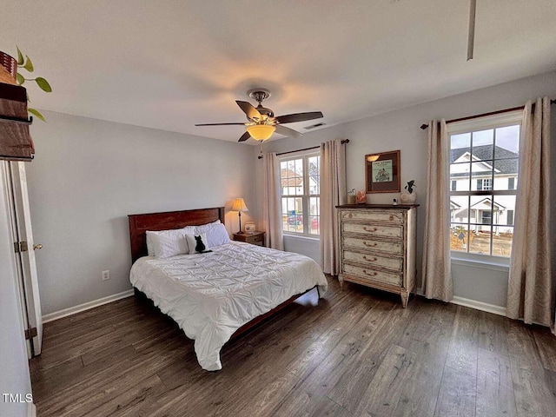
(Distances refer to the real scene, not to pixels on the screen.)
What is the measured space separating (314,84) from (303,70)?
0.32m

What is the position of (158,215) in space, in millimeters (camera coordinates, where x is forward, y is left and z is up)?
(3619, 1875, -116)

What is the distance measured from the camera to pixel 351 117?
3502 millimetres

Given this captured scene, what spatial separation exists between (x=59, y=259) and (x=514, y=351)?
192 inches

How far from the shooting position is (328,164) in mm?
3875

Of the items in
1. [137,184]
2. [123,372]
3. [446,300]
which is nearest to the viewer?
[123,372]

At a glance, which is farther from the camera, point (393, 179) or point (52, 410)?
point (393, 179)

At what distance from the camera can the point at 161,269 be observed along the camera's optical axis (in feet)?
8.91

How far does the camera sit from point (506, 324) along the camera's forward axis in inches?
94.8

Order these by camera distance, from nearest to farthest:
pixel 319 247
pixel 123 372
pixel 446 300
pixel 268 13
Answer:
pixel 268 13 → pixel 123 372 → pixel 446 300 → pixel 319 247

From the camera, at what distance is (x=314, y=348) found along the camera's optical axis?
2.14 m

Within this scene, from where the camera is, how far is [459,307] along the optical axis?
2.80 meters

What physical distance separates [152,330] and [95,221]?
169cm

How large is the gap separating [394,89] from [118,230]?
13.1 ft

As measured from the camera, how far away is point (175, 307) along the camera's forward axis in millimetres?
2229

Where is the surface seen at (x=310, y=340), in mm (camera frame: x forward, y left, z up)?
(2270, -321, -1295)

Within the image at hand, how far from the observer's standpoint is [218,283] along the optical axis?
89.7 inches

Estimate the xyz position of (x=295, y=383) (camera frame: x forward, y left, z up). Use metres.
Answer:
(1.76, -0.14, -1.34)

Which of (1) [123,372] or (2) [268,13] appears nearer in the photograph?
(2) [268,13]

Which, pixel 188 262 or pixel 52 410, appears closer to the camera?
pixel 52 410

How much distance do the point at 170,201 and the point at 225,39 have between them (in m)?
2.82

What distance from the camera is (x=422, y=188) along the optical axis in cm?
306

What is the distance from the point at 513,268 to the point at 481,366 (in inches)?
47.9
